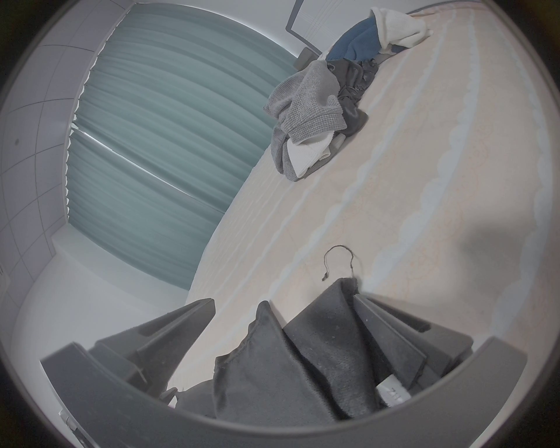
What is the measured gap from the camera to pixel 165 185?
140.8cm

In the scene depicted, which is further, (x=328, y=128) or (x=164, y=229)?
(x=164, y=229)

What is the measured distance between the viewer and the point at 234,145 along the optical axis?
1.342 meters

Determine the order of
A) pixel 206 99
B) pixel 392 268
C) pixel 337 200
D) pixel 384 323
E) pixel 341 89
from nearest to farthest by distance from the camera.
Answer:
pixel 384 323, pixel 392 268, pixel 337 200, pixel 341 89, pixel 206 99

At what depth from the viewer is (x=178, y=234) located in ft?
5.778

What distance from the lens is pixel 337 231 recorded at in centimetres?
14.0

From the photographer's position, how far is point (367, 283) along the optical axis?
93 mm

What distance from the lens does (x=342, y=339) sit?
80 mm

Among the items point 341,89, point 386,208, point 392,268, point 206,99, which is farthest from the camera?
point 206,99

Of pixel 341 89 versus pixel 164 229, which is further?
pixel 164 229

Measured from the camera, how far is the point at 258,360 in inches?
5.01

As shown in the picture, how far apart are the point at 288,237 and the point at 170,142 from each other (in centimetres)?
167.8

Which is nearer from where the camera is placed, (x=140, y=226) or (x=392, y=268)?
(x=392, y=268)

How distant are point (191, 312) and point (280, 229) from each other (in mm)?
183

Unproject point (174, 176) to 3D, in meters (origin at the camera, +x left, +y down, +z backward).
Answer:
(1.114, -0.507, -1.363)

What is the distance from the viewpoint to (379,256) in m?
0.094

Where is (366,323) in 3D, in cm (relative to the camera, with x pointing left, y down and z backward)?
(-5.0, 5.7, -7.0)

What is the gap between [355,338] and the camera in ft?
0.246

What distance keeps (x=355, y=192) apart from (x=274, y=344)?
0.170 metres

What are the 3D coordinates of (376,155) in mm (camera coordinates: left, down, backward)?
(-103, -72, -135)

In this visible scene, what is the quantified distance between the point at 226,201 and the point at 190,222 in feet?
1.831

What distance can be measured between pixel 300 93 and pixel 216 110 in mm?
1440

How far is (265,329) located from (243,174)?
1536mm
